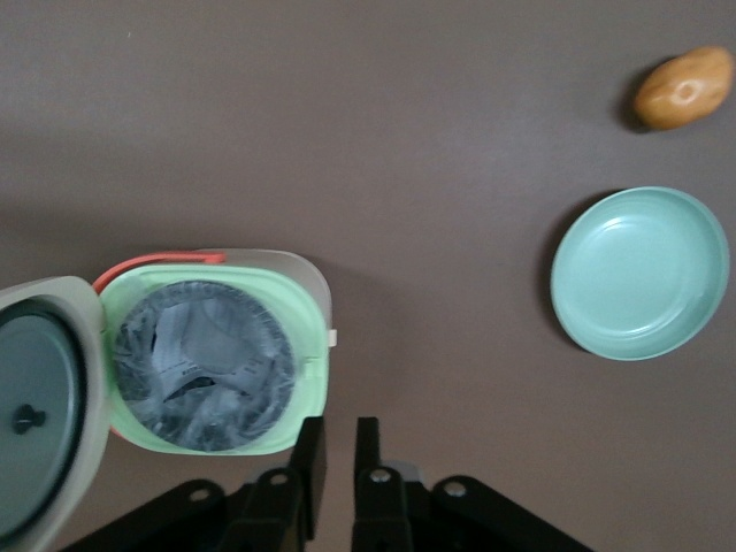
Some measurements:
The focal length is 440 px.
Input: the depth at the spot at <246, 250>? (Unit: mm)
Output: About 462 millimeters.
Input: Tell me the distance from the viewpoint to the spot at <232, 284>. (Unit: mm)
Output: About 333 millimeters.
Input: Let me know the depth of the spot at <167, 347>. (Unit: mm)
Output: About 349 millimeters.
Input: I want to know how far the pale green plate near <639, 271> is from the camera. (Unit: mm)
Output: About 505 millimeters.
Input: Give me the depth of the spot at <74, 159>. (Unit: mm)
Output: About 473 millimeters.
